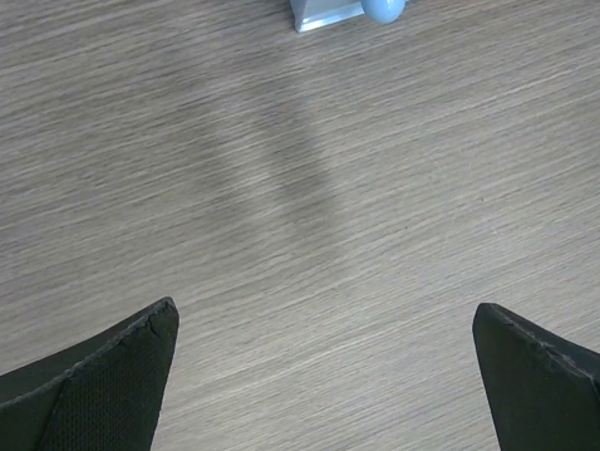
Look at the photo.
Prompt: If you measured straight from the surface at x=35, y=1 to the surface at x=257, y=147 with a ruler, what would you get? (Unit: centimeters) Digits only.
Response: 11.6

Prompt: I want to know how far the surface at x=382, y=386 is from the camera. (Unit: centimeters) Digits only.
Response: 28.4

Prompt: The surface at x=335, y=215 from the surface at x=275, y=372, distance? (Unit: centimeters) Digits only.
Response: 9.4

